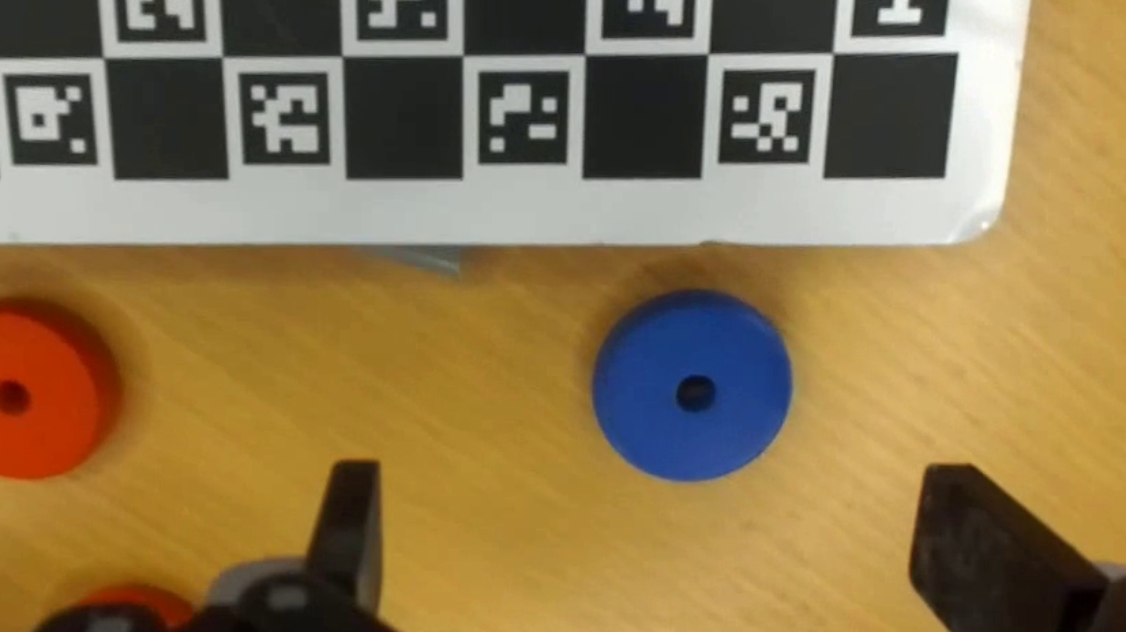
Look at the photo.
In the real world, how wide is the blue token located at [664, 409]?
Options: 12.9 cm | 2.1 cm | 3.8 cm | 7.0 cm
3.8 cm
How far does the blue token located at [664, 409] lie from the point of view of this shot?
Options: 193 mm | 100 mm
193 mm
